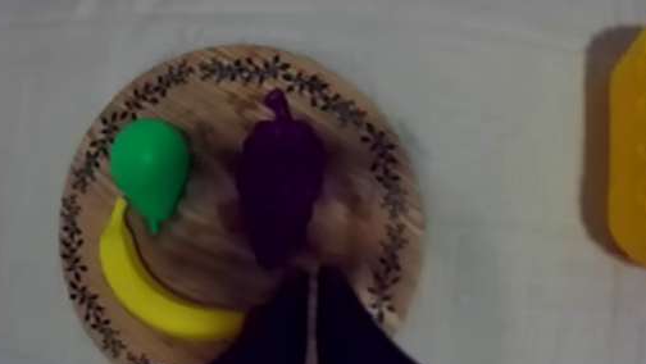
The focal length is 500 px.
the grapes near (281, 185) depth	345 millimeters
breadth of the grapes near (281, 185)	65 millimeters
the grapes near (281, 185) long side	110 millimeters
